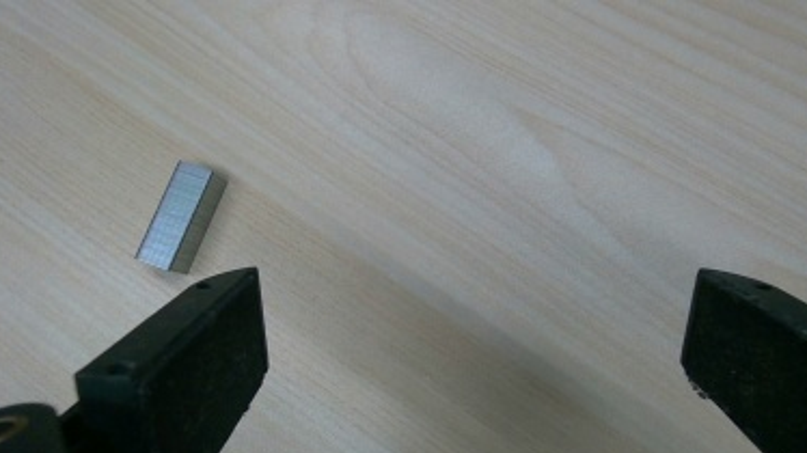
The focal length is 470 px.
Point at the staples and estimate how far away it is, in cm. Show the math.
Position in the image: (180, 216)
Endpoints: (159, 269), (204, 167)
Size in pixels = √((204 - 159)² + (269 - 167)²) = 111 px
Physical size ≈ 3.5 cm
Depth = focal length · physical size / size in pixels = 470 · 3.5 / 111 = 14.8 cm
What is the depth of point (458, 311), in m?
0.145
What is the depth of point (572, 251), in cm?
14.6
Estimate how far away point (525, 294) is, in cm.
14.4
